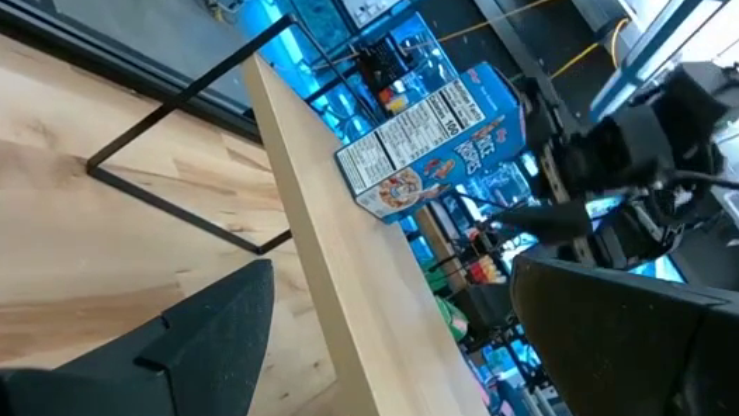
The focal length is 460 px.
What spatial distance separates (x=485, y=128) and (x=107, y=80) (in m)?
0.32

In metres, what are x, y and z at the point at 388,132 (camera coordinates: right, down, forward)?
(0.011, -0.046, 0.279)

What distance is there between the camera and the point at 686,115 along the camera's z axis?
37.6cm

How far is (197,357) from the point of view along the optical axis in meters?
0.07

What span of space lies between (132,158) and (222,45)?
10.875 feet

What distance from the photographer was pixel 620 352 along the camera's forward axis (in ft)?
0.23

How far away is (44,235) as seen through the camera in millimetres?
250

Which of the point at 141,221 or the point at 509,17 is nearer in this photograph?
the point at 141,221

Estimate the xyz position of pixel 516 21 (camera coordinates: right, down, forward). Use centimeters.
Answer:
(104.3, -133.1, 326.3)

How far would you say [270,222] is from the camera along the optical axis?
0.53m

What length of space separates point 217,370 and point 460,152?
24.3 centimetres

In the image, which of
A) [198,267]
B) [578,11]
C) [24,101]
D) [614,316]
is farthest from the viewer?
[578,11]

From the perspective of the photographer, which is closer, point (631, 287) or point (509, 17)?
point (631, 287)

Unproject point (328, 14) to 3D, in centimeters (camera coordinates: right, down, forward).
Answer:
(-31.4, -144.0, 334.9)

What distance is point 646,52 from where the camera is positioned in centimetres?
241.3

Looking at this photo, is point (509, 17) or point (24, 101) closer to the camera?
point (24, 101)

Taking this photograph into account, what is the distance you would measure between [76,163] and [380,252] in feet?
0.71

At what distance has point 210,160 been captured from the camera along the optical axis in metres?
0.48

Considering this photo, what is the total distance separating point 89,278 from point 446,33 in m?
3.37

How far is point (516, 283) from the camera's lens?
10.3 cm

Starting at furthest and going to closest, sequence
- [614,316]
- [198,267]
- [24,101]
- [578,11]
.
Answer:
[578,11] > [198,267] > [24,101] > [614,316]

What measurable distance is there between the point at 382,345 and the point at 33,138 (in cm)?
25.5

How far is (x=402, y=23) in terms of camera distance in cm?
330.5
